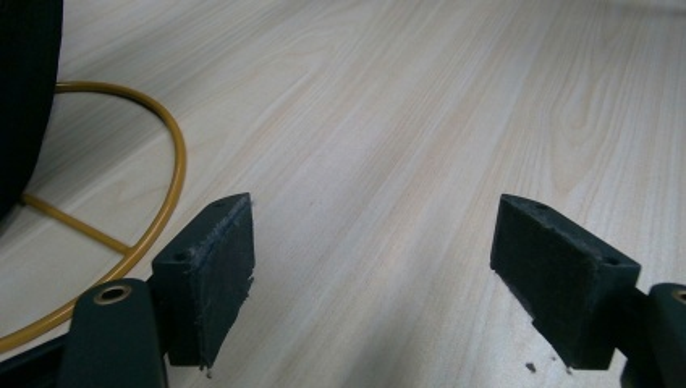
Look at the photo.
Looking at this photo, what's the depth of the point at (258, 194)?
6.7 inches.
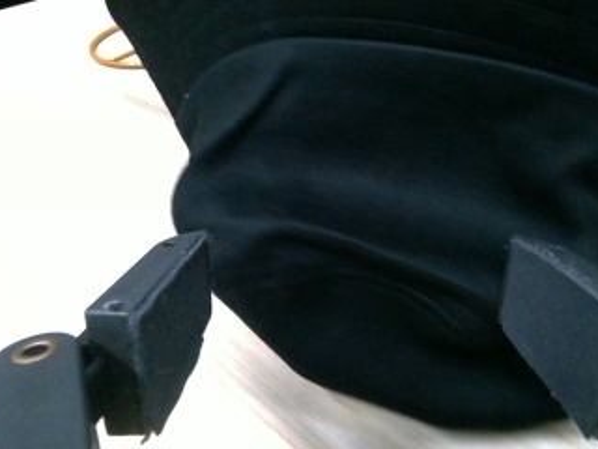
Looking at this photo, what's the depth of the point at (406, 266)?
5.0 inches.
